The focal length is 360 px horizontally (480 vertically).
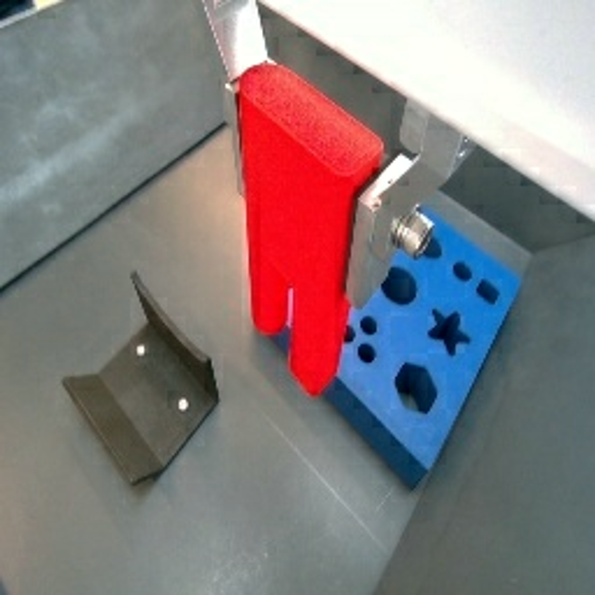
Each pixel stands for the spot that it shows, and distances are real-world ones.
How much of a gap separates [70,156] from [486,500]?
22.93 inches

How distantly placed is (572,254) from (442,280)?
0.184 metres

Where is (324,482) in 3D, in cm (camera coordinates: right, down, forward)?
(3.4, 14.1, 36.7)

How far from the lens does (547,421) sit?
32.7 cm

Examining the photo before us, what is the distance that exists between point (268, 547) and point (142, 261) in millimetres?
316

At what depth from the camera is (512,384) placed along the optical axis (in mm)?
380

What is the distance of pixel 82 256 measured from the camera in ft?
1.607

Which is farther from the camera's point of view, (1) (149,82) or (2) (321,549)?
(1) (149,82)

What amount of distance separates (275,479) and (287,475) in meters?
0.012

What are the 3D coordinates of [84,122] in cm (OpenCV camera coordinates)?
(-29.2, -18.7, 51.0)

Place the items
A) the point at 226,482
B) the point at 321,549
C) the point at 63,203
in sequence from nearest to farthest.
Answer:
the point at 321,549, the point at 226,482, the point at 63,203

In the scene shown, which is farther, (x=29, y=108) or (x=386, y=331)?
(x=29, y=108)

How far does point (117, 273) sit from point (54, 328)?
88 millimetres

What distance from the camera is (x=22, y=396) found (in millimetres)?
398

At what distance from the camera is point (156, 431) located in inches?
14.90

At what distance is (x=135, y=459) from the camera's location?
0.348m

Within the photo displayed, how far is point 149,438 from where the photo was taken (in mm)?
375

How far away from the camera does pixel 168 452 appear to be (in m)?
0.369

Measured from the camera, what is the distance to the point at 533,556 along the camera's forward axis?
26.3 centimetres

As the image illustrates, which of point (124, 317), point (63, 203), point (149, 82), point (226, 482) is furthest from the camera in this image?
point (149, 82)

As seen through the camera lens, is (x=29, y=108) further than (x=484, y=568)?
Yes

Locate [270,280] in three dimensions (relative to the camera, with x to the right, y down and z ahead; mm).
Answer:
(-9, -6, 168)

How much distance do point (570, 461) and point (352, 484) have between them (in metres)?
0.186
